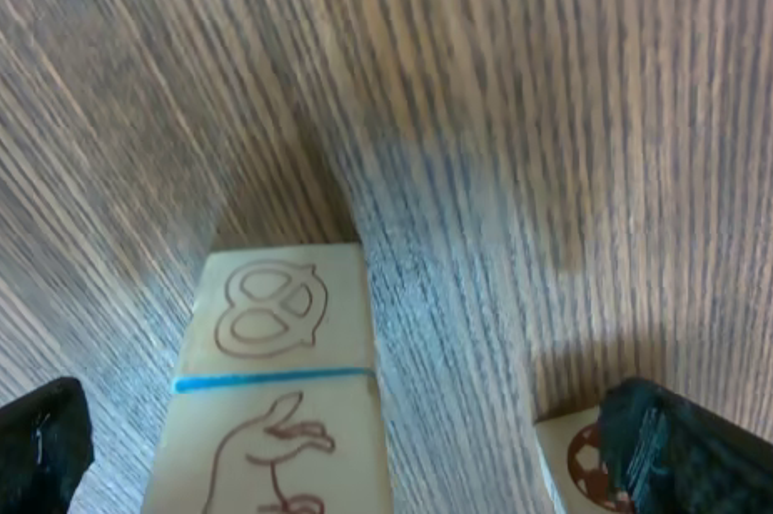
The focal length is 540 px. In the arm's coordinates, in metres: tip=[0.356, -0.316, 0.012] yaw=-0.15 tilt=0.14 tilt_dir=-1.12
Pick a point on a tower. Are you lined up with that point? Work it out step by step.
Tower: at (274, 351)
Going straight down, the gripper lands at: (344, 321)
Error right in the image ≈ -0.011 m
Error up in the image ≈ 0.021 m, after correcting for the viewing angle (in raw pixels, the point is below the landing spot)
Image right, in the arm's axes = (cos(yaw), sin(yaw)) = (cos(-0.15), sin(-0.15)) = (0.989, -0.149)
Image up, in the arm's axes = (-sin(yaw), cos(yaw)) = (0.149, 0.989)
Move = error right × image right + error up × image up = -0.011 × (0.989, -0.149) + 0.021 × (0.149, 0.989) = (-0.008, 0.022) m
Goal = tip + move = (0.356, -0.316) + (-0.008, 0.022) = (0.348, -0.294) m
Length of the move = √((-0.008)² + 0.022²) = 0.023 m
Lined up (within 0.02 m)? 0.023 ≥ 0.02, so no
